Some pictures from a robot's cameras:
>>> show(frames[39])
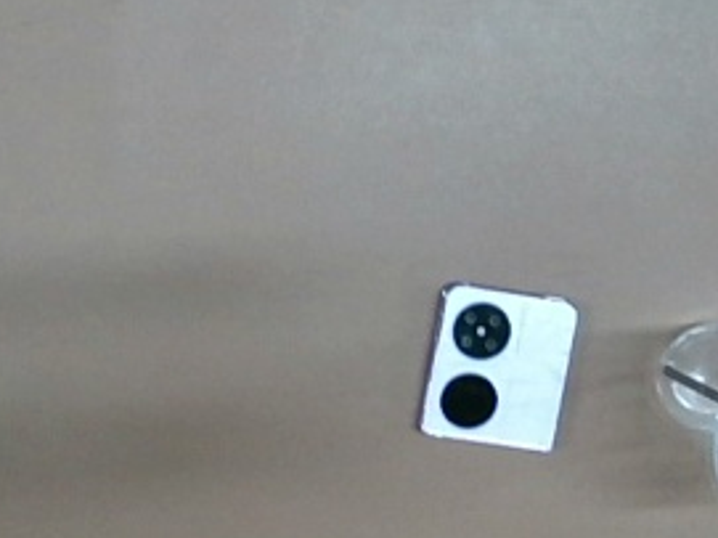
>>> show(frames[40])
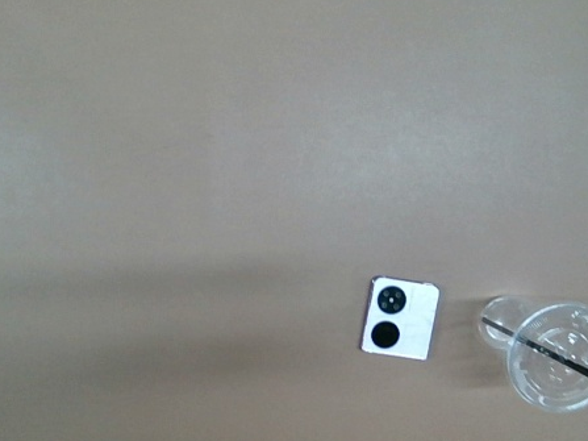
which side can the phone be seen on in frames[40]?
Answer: right
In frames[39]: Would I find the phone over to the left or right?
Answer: right
